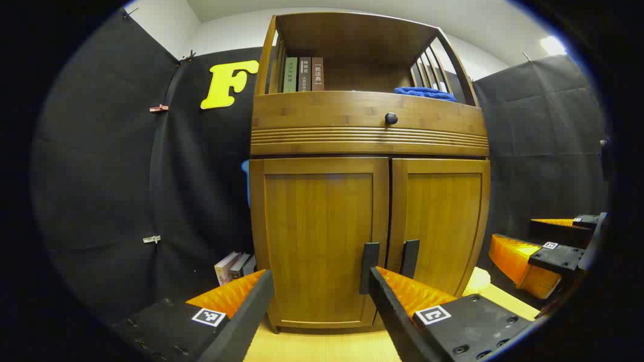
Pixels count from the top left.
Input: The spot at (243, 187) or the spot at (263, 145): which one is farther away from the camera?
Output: spot at (243, 187)
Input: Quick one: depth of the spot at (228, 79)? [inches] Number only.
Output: 30.8
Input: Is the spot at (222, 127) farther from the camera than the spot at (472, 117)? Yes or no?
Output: Yes.
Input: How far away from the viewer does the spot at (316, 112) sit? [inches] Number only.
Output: 14.8
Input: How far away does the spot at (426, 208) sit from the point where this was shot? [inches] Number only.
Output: 14.9
